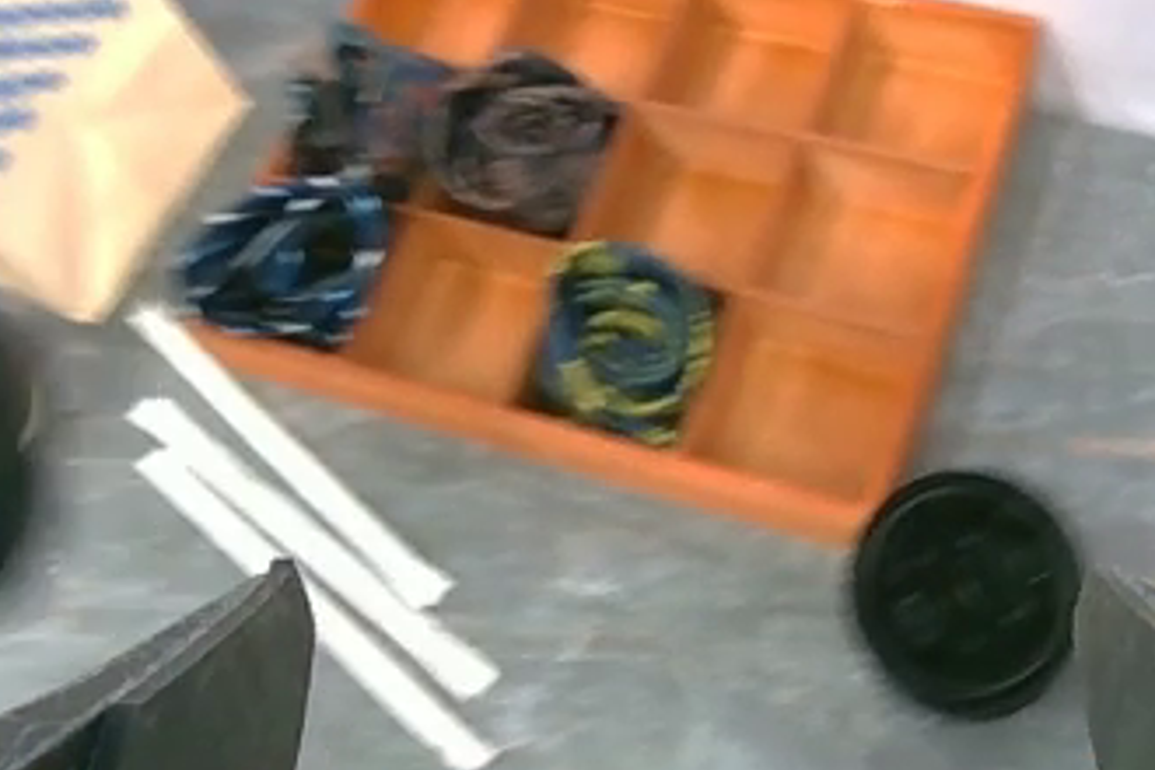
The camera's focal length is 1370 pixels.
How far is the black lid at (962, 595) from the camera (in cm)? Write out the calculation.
True size ≈ 9.0 cm
Edge pixels: (944, 712), (982, 474)
Size in the image = sqrt((982 - 944)^2 + (712 - 474)^2) = 241 px
Depth = focal length * true size / size in the image = 1370 * 9.0 / 241 = 51.2 cm
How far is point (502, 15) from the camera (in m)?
0.750
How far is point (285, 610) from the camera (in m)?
0.142
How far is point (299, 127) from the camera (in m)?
0.671
